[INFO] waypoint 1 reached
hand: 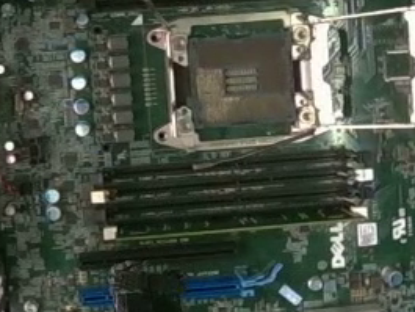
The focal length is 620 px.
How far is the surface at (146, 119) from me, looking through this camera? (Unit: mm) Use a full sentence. Looking through the camera, the surface at (146, 119) is about 350 mm away.
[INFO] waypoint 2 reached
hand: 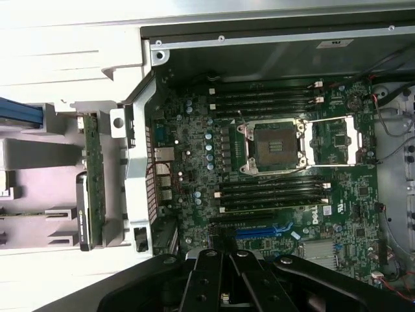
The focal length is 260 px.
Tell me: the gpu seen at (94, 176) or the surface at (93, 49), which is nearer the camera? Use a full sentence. Measured from the camera, the closer of the gpu seen at (94, 176) and the surface at (93, 49) is the gpu seen at (94, 176).
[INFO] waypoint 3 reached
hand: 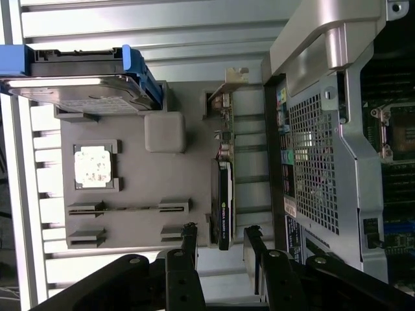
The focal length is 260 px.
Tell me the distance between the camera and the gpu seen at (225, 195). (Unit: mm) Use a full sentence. The gpu seen at (225, 195) appears at a camera distance of 249 mm.
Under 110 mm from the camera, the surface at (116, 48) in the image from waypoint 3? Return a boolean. False
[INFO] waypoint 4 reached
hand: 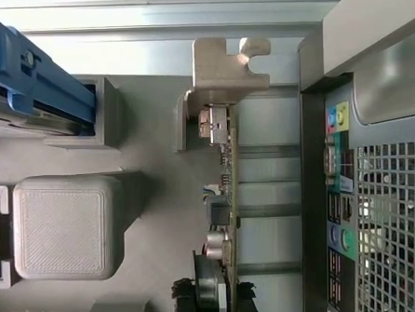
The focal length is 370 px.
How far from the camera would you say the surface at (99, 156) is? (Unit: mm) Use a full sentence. From the viewpoint of this photo, the surface at (99, 156) is 237 mm away.
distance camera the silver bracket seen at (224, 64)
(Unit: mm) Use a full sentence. The range from the camera to the silver bracket seen at (224, 64) is 126 mm.
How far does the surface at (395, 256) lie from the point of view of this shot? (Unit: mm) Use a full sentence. The camera sees the surface at (395, 256) at a depth of 156 mm.
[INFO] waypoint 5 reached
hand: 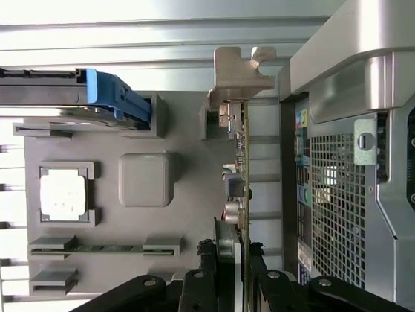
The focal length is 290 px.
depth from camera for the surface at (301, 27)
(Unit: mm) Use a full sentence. Seen from the camera, the surface at (301, 27) lies at a depth of 299 mm.
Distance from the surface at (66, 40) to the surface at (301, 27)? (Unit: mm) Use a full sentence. The straight-line distance between the surface at (301, 27) and the surface at (66, 40) is 241 mm.
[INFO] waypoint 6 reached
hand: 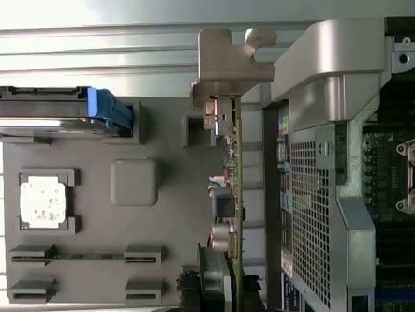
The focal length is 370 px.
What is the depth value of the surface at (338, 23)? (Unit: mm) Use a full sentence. Along the camera's viewing axis, the surface at (338, 23) is 209 mm out.
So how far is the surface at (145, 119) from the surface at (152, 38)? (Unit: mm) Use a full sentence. The vector from the surface at (145, 119) to the surface at (152, 38) has a length of 82 mm.
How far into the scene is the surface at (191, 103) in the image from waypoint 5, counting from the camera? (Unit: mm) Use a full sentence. Looking through the camera, the surface at (191, 103) in the image from waypoint 5 is about 297 mm away.
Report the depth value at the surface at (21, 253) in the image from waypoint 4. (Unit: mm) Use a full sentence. Looking through the camera, the surface at (21, 253) in the image from waypoint 4 is about 97 mm away.
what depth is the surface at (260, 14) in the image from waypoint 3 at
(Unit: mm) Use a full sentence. The range from the camera to the surface at (260, 14) in the image from waypoint 3 is 327 mm.
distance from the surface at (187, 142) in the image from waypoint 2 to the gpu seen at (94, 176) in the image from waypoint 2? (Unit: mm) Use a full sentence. The surface at (187, 142) in the image from waypoint 2 and the gpu seen at (94, 176) in the image from waypoint 2 sit about 126 mm from each other.
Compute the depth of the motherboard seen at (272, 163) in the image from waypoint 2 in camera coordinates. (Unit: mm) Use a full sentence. Seen from the camera, the motherboard seen at (272, 163) in the image from waypoint 2 lies at a depth of 352 mm.
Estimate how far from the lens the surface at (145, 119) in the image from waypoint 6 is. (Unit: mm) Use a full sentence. The surface at (145, 119) in the image from waypoint 6 sits 362 mm from the camera.
